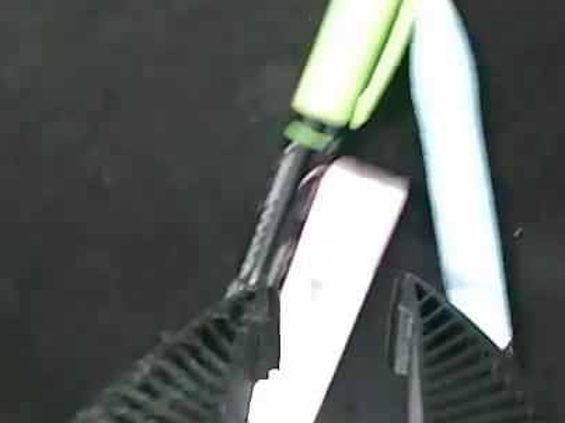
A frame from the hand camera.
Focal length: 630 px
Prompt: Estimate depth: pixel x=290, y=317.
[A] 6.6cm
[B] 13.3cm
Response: B

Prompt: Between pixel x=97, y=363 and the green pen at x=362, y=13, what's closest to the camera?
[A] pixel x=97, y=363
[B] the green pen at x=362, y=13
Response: B

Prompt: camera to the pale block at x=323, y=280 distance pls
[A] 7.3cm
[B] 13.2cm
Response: B

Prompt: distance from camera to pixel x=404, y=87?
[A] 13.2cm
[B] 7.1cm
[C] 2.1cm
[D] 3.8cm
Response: A

